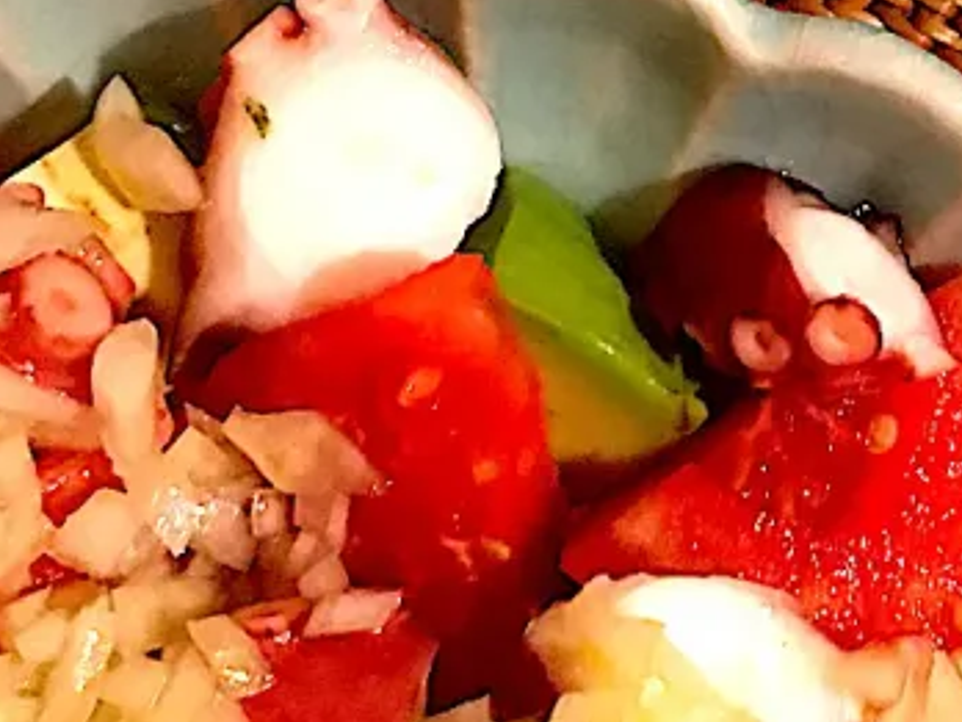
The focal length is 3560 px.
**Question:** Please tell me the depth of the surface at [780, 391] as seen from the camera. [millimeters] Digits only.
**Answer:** 287

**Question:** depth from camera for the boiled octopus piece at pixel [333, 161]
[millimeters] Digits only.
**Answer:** 284

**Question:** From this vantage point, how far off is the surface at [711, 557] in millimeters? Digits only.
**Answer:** 283

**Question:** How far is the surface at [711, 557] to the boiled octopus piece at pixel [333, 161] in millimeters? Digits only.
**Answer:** 44

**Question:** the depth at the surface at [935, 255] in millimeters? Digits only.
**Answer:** 302

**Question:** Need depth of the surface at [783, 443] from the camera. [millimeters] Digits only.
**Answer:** 285

